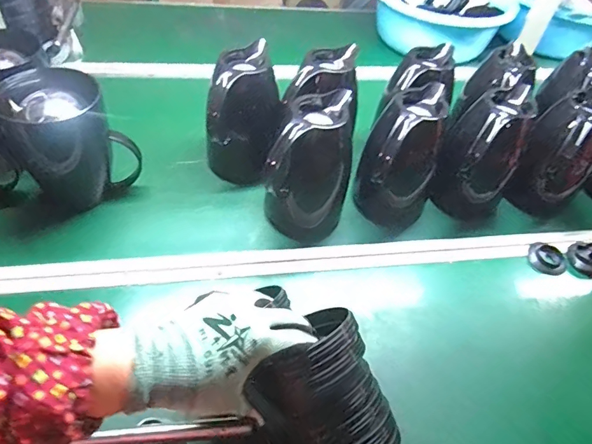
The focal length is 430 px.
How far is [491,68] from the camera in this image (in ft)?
2.502

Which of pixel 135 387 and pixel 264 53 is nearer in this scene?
pixel 135 387

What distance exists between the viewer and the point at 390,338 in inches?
23.26

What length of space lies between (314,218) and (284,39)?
0.683 metres

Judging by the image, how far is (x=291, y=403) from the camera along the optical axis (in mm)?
379

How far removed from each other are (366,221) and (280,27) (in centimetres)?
70.5

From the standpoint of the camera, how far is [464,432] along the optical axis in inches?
20.52

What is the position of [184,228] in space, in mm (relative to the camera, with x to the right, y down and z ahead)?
(-179, 10, 693)

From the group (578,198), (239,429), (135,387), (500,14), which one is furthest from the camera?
(500,14)

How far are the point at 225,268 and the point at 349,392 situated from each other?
0.286m

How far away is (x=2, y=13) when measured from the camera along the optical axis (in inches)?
30.96

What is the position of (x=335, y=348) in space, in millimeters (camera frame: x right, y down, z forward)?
(35, 113, 384)

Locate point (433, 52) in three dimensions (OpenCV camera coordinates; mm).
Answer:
(231, -285, 727)

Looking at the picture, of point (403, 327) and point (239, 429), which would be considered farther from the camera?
point (403, 327)

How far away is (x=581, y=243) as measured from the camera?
69.8cm

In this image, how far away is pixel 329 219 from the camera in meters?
0.674

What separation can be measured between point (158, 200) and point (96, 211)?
0.095 meters

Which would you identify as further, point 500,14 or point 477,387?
point 500,14

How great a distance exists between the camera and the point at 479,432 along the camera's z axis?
1.725ft

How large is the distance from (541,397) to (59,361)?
591 mm

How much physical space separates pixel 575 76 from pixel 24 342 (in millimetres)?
876

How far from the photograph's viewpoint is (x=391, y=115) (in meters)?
0.635

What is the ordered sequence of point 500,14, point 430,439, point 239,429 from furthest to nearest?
point 500,14 > point 430,439 > point 239,429
